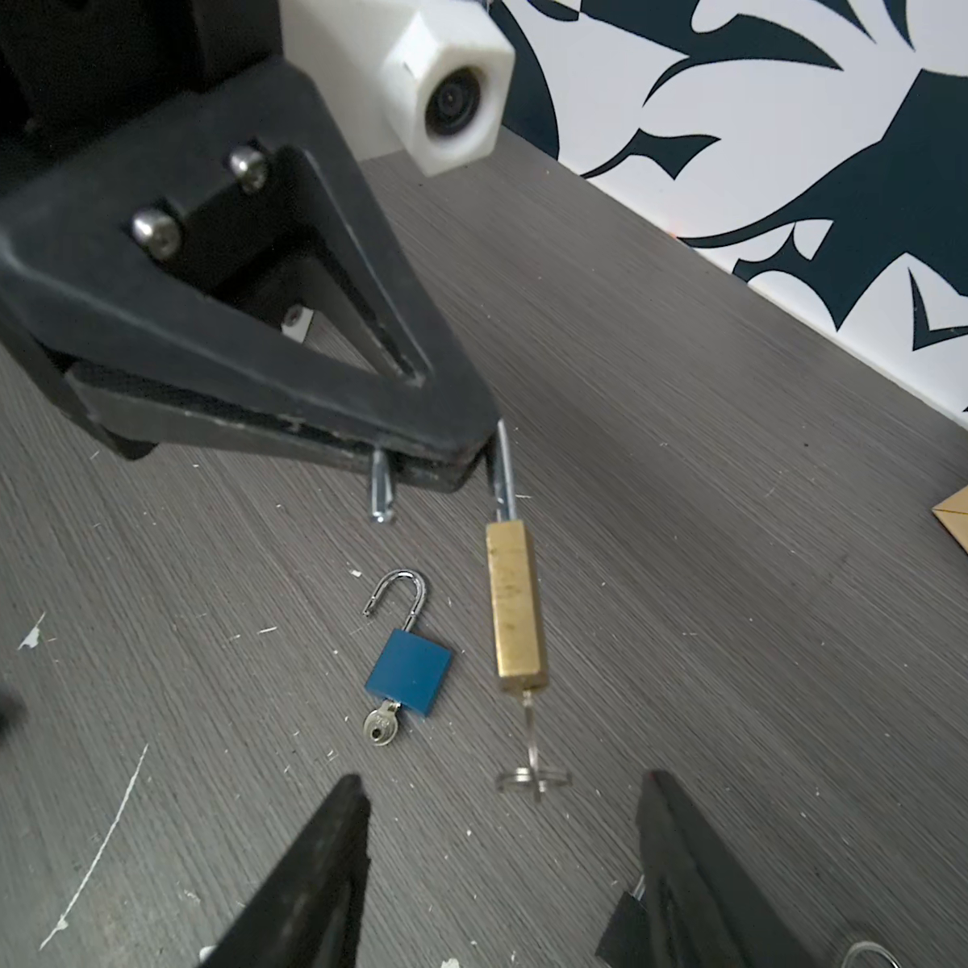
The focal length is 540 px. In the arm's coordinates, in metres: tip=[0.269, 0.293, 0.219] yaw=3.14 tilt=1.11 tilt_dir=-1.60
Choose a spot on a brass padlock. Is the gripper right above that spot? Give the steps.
Brass padlock: pixel (517, 599)
Spot straight below the gripper: (483, 881)
Gap right in the picture ≈ 0.002 m
Gap up in the picture ≈ 0.027 m
Picture right, in the arm's axes = (cos(yaw), sin(yaw)) = (cos(3.14), sin(3.14)) = (-1.000, 0.002)
Picture up, in the arm's axes = (-sin(yaw), cos(yaw)) = (-0.002, -1.000)
Move = gap right · picture right + gap up · picture up = 0.002 · (-1.000, 0.002) + 0.027 · (-0.002, -1.000) = (-0.002, -0.027) m
Target = tip + move = (0.269, 0.293) + (-0.002, -0.027) = (0.267, 0.266) m
Length of the move = √((-0.002)² + (-0.027)²) = 0.027 m
Lined up (within 0.02 m)? 0.027 ≥ 0.02, so no
